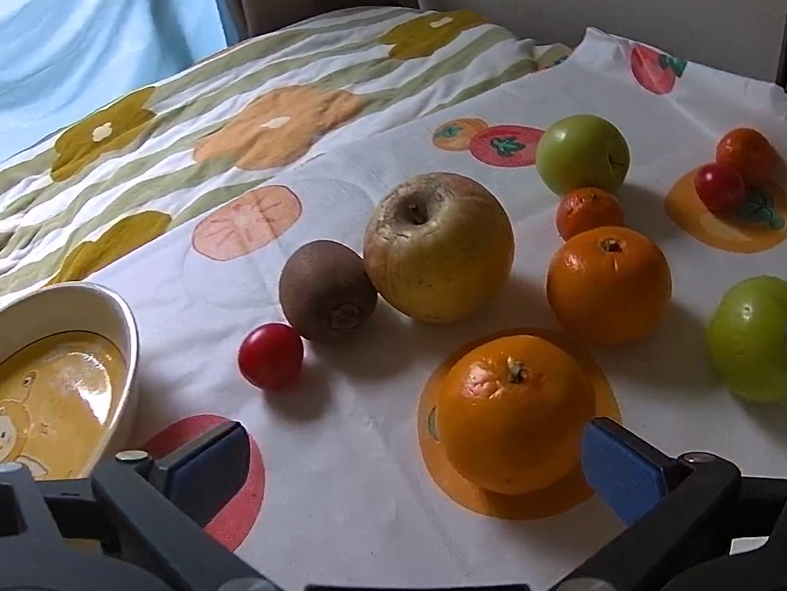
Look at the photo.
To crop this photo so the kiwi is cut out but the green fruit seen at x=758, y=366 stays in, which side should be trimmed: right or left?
left
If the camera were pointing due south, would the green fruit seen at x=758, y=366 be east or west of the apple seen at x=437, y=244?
west
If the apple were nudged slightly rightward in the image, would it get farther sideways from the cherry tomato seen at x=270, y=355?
yes
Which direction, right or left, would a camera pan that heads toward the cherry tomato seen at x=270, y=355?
left
